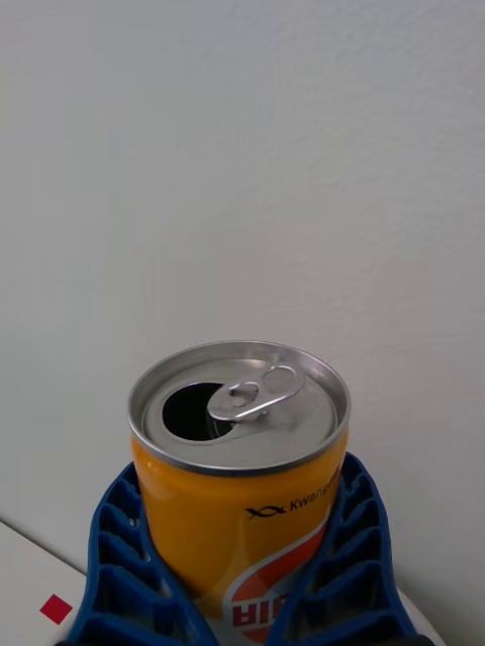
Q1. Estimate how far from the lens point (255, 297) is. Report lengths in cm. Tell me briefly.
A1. Along the camera's viewing axis, point (255, 297) is 23.7 cm out.

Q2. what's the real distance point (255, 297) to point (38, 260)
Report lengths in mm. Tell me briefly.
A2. Between point (255, 297) and point (38, 260), the distance is 169 mm.

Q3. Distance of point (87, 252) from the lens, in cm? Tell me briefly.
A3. Point (87, 252) sits 27.0 cm from the camera.

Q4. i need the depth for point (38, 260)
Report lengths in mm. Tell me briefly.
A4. The z-distance from the camera to point (38, 260) is 292 mm.

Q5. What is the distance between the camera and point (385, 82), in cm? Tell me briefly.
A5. From where the picture was taken, point (385, 82) is about 17.1 cm away.

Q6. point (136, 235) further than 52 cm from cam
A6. no

